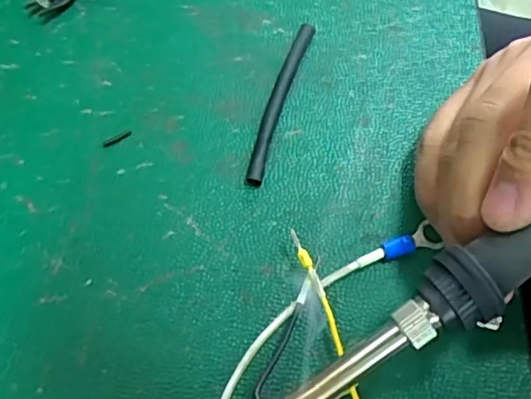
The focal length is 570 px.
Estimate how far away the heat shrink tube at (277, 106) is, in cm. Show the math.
Edges: (306, 24), (249, 186)
True span ≈ 6.9 cm
Span in pixels = sqrt((306 - 249)^2 + (186 - 24)^2) = 172 px
Depth = focal length * true span / span in pixels = 570 * 6.9 / 172 = 22.9 cm
